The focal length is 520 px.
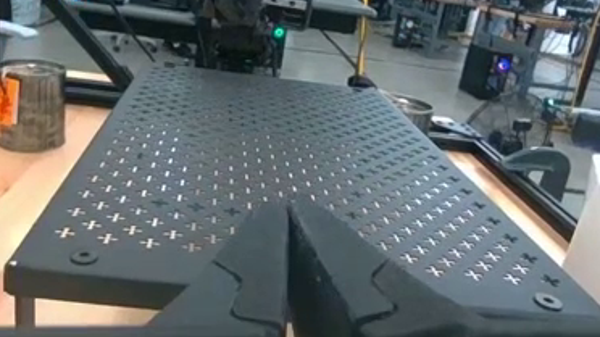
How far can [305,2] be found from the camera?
56.9cm

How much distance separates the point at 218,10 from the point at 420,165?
0.28 meters

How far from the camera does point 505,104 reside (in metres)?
2.92

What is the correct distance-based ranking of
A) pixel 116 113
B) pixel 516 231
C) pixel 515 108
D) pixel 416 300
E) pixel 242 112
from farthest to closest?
pixel 515 108
pixel 242 112
pixel 116 113
pixel 516 231
pixel 416 300

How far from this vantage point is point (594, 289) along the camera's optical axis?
361mm

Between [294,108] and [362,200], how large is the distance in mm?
144

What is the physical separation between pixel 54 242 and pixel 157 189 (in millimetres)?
62

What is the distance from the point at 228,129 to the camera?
1.079 ft

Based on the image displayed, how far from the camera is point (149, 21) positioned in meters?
1.23

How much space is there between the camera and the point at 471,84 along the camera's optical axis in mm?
4861

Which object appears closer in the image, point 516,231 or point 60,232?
point 60,232

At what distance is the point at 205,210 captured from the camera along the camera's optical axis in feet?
0.75

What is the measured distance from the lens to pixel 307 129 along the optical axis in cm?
35.7

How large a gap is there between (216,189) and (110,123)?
0.10m

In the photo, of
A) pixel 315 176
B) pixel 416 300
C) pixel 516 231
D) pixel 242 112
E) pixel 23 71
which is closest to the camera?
pixel 416 300

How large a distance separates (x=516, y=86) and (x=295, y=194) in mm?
4428

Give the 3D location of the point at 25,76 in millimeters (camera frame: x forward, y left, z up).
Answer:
(517, 291, 97)

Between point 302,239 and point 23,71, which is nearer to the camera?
point 302,239

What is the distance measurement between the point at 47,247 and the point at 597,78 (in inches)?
191.14

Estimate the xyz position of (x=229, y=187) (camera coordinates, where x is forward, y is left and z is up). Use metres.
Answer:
(0.255, 0.035, -0.009)

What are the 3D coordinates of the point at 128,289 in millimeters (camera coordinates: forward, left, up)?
(175, 58, -41)

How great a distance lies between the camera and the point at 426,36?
18.361ft

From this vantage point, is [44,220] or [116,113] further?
[116,113]
